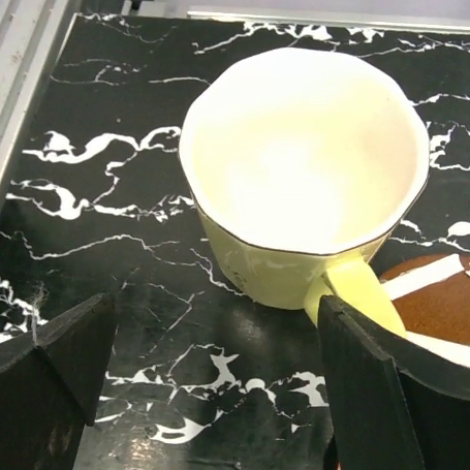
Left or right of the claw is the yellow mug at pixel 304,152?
right
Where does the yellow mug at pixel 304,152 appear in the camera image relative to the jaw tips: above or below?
above
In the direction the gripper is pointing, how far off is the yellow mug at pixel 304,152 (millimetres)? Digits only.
59
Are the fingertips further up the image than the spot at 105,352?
yes
